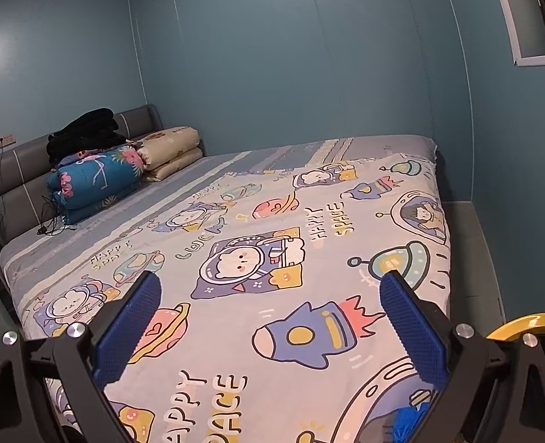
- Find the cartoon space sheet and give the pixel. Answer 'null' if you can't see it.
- (x=272, y=262)
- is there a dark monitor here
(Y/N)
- N
